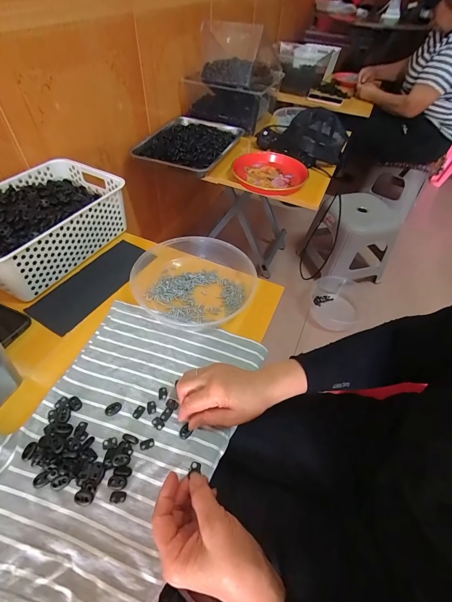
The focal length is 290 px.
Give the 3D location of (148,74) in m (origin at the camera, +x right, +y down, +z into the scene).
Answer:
(-0.251, -0.734, 0.944)

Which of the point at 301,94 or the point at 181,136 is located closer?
the point at 181,136

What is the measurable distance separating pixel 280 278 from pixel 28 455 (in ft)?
4.331

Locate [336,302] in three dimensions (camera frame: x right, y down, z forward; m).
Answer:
(0.474, 0.006, 1.254)

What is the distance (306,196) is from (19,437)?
91.1 cm

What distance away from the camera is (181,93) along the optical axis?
3.544ft

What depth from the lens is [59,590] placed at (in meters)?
0.296

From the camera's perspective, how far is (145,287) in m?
0.561

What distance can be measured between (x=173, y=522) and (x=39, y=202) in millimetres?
607

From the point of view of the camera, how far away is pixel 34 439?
386 mm

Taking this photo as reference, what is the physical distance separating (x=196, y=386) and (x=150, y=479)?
0.126 m

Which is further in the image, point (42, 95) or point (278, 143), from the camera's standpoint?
point (278, 143)

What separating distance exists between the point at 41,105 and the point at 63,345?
0.543 m

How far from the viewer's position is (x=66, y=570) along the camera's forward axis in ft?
1.002

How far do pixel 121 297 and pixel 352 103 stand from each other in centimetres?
154.4

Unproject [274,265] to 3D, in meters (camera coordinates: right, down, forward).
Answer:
(0.254, -0.185, 1.525)

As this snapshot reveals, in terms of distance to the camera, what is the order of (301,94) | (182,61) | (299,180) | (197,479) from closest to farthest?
(197,479)
(299,180)
(182,61)
(301,94)

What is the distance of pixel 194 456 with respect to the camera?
0.379 metres

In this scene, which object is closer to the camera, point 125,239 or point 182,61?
point 125,239

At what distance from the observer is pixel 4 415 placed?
15.58 inches

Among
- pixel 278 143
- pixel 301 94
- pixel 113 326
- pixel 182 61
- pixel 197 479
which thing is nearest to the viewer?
pixel 197 479

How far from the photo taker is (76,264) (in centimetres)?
58.5

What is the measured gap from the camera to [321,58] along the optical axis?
158.4cm
